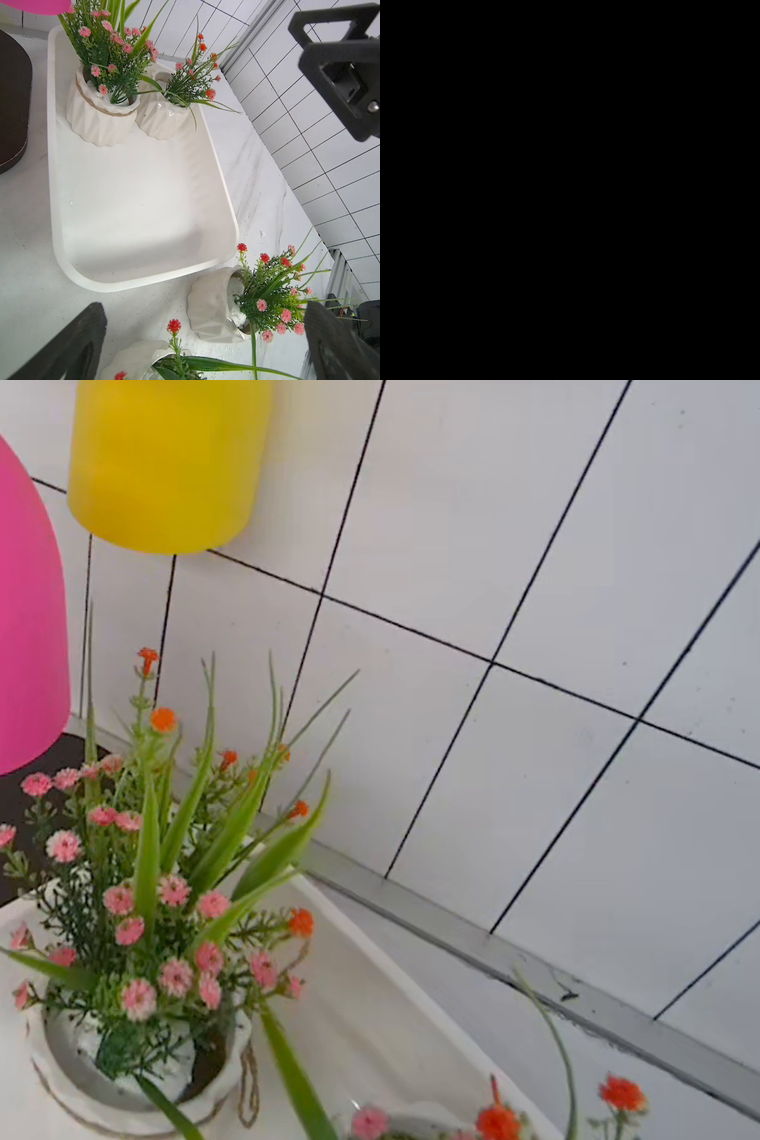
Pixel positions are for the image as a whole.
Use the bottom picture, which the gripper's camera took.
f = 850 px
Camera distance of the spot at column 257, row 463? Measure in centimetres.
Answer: Maybe 36.7 centimetres.
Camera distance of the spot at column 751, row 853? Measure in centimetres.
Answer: Maybe 43.8 centimetres.
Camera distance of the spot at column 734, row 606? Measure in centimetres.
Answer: Maybe 38.2 centimetres.
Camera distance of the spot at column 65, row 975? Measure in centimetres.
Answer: Maybe 26.9 centimetres.
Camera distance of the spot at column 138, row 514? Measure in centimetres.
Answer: Maybe 33.9 centimetres.
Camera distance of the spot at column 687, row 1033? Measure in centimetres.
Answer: Maybe 50.6 centimetres.
